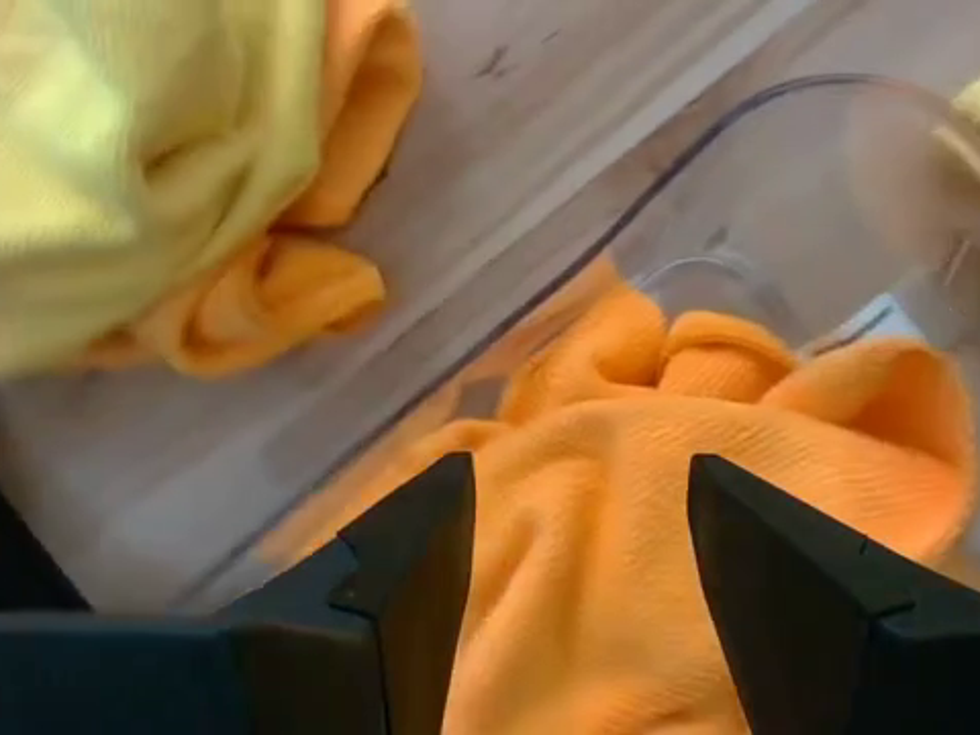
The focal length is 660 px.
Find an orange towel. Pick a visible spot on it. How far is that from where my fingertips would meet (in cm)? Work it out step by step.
Where the fingertips would meet: pixel (590, 488), depth: about 11.0 cm
Orange towel: pixel (295, 286), depth: about 20.4 cm
Forward = object depth - fingertip depth = 20.4 - 11.0 = 9.4 cm
Right of the fingertips: about -8.2 cm
Down from the fingertips: about -4.6 cm
Straight-line distance = sqrt(forward^2 + right^2 + down^2) = sqrt(9.4^2 + (-8.2)^2 + (-4.6)^2) = 13.3 cm
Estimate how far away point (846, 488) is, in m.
0.143
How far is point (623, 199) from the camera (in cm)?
22.1
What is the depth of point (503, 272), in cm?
22.5
